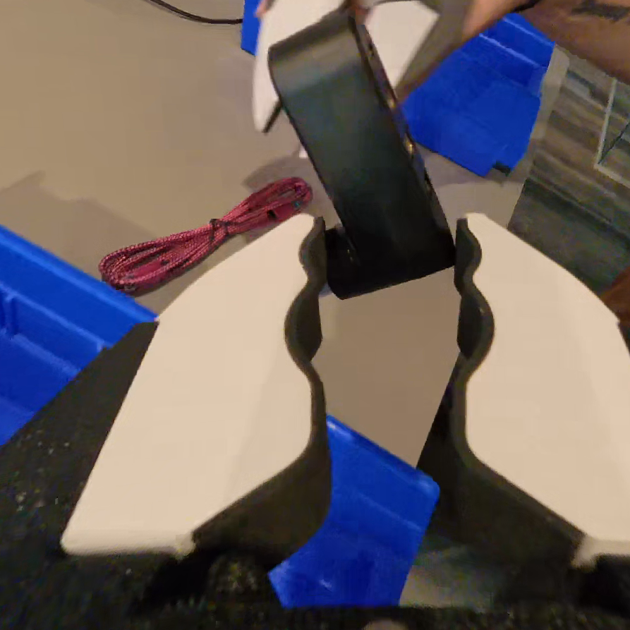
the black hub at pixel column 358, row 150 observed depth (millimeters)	115
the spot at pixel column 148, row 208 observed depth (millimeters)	390
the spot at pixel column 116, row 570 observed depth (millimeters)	66
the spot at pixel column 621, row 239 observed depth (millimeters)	1979
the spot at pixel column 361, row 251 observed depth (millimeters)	127
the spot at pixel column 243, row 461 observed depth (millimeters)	74
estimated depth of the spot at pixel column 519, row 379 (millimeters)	80
